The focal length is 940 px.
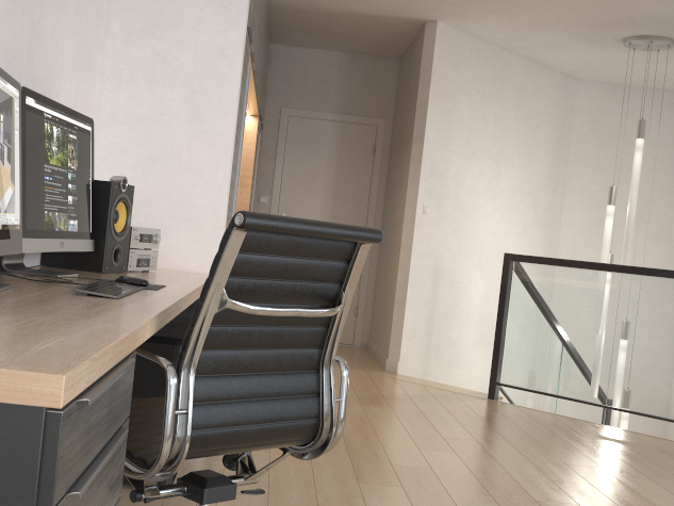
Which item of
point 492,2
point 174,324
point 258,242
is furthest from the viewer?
point 492,2

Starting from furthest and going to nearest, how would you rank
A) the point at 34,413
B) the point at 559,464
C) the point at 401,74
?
1. the point at 401,74
2. the point at 559,464
3. the point at 34,413

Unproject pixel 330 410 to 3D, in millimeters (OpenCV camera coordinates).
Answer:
(-16, 391, 2338)

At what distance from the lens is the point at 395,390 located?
637 cm

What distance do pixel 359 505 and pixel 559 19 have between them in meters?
4.50

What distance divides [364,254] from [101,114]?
2.22 meters

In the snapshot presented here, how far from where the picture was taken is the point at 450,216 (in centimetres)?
756

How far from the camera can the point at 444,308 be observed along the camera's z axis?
7.61 metres

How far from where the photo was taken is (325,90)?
8.75 meters

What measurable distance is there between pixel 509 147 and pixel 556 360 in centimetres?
251

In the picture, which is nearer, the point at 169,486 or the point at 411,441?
the point at 169,486

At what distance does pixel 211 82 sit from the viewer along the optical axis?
4139 mm

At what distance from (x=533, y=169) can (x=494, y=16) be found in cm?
193

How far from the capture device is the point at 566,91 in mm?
8768

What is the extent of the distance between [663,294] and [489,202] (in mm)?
2414

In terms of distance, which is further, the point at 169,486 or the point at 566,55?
the point at 566,55

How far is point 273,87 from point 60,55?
5.44 metres

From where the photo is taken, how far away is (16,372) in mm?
1148

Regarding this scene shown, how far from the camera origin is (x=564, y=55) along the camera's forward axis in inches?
313

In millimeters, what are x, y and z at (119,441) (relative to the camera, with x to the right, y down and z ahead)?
(-368, 319, 1584)

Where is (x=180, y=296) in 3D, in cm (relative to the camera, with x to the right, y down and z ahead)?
(-44, 12, 264)

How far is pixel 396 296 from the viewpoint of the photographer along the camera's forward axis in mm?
7283

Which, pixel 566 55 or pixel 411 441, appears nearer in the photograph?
pixel 411 441
